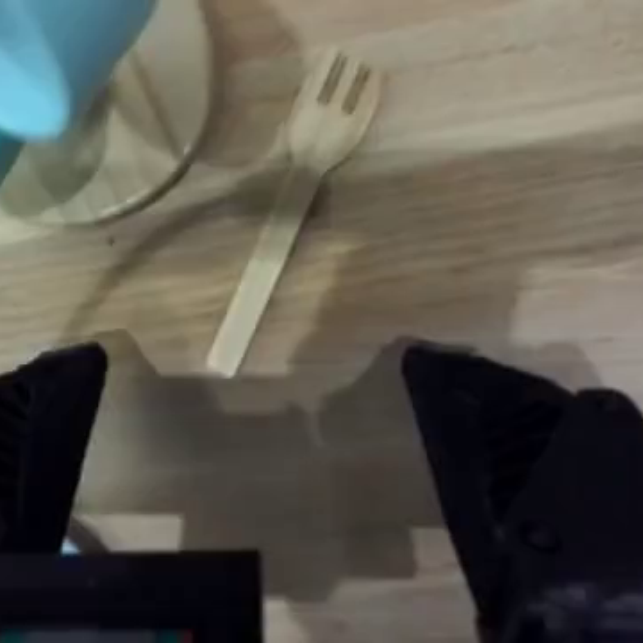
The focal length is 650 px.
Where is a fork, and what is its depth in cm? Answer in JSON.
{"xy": [334, 108], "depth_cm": 21.6}
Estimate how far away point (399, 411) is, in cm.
21.1
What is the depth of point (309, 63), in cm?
21.7
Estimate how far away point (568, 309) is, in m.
0.207
